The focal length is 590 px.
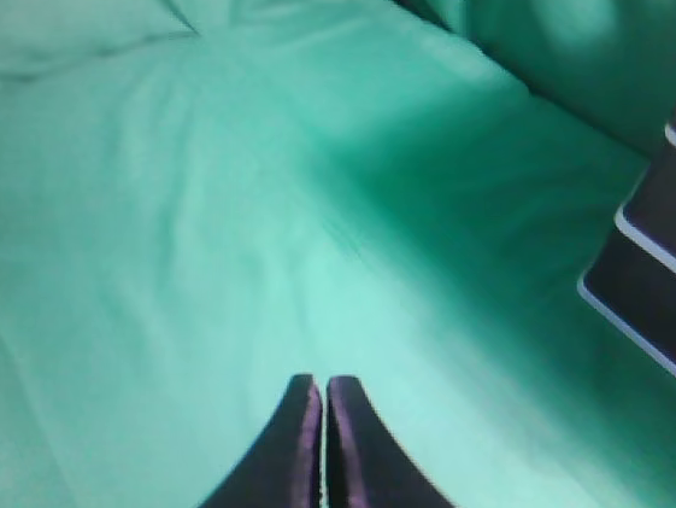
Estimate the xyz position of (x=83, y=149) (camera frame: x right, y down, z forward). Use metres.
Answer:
(-0.297, -0.123, 0.687)

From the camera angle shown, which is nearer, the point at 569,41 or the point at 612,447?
the point at 612,447

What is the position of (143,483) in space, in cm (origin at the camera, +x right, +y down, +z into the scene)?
(-14.6, 17.2, 44.9)

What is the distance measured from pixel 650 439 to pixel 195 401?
0.367 meters

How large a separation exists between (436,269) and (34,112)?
0.527 metres

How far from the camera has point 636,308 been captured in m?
0.531

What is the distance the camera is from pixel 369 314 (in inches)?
21.82

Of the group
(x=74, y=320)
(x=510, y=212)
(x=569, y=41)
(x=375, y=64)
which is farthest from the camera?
(x=375, y=64)

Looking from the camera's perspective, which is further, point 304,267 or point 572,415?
point 304,267

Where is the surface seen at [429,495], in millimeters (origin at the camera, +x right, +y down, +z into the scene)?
(12, 31, 77)

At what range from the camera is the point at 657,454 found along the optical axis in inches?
18.76

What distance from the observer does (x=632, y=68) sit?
680 millimetres

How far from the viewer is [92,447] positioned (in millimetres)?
466

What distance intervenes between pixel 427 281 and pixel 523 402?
14.2cm

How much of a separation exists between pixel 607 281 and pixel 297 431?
521 millimetres

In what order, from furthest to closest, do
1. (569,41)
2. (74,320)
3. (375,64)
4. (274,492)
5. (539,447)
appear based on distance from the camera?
(375,64)
(569,41)
(74,320)
(539,447)
(274,492)

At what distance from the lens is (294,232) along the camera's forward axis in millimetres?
619

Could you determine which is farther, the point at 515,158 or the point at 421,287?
the point at 515,158

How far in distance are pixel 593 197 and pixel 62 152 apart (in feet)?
1.983

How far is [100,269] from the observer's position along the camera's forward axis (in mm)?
576

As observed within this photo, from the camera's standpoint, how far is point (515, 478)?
461 millimetres

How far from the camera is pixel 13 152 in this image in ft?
2.229

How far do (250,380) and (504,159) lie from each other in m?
0.400
